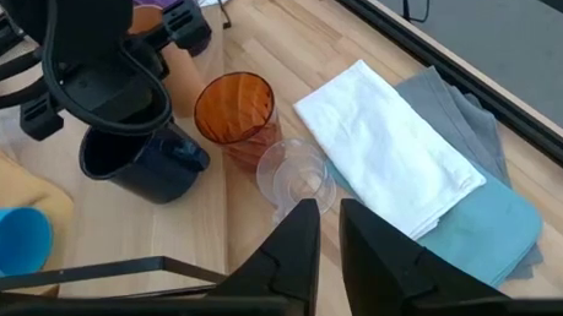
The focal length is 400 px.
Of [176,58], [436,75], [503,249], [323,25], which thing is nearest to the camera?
[503,249]

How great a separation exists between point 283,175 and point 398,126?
152mm

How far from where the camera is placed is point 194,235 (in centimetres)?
44.9

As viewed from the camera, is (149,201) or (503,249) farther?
(149,201)

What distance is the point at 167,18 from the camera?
339 millimetres

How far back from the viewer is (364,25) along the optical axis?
0.57 metres

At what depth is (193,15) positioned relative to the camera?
335 millimetres

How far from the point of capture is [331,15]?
0.59 m

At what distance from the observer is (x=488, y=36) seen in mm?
1489

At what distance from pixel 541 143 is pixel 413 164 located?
14.6 centimetres

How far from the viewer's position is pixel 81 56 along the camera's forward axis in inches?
9.77

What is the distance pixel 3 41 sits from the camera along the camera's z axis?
0.71 m

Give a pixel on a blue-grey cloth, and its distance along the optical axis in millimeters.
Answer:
(483, 217), 402 millimeters

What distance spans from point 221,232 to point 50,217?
26.4 cm

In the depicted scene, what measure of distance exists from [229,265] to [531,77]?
139.2 cm

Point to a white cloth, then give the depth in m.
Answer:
(391, 150), 0.463 m

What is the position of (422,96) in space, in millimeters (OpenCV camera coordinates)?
(178, -78, 491)

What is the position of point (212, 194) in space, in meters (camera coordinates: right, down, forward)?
(-0.079, 0.042, 0.464)

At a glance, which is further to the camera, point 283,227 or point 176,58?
point 176,58
